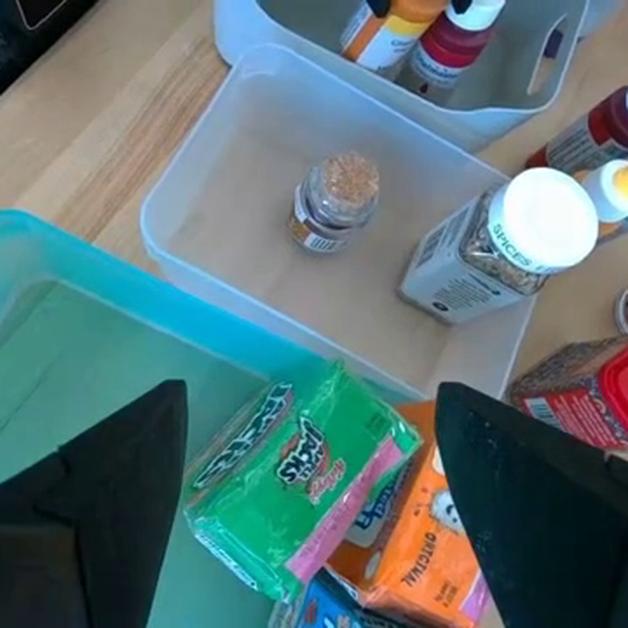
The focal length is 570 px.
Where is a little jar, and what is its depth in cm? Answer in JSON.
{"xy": [339, 189], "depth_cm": 27.6}
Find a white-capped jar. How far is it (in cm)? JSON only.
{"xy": [517, 236], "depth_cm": 23.3}
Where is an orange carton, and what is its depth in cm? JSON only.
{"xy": [403, 566], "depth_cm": 17.6}
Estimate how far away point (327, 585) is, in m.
0.20
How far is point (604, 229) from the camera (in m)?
0.28
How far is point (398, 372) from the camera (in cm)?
32.2
